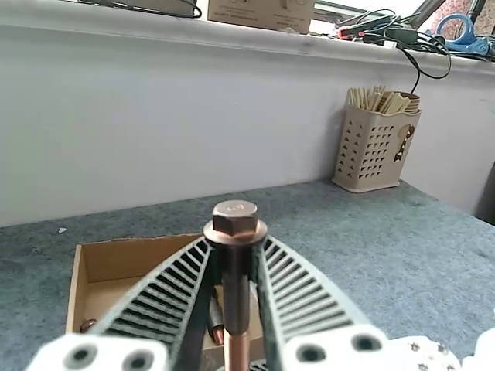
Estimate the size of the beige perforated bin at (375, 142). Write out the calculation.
Actual size ≈ 15.6 cm
Edges: (368, 190), (383, 114)
Size in pixels = √((383 − 368)² + (190 − 114)²) = 77 px
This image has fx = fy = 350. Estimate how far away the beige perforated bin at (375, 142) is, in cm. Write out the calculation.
Depth = focal length × actual size / size in pixels = 350 × 15.6 / 77 = 70.9 cm
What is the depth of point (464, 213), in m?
0.660
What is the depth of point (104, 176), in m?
0.488
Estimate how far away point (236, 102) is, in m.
0.545
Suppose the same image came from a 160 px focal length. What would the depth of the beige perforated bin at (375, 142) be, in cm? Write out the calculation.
Depth = focal length × actual size / size in pixels = 160 × 15.6 / 77 = 32.4 cm
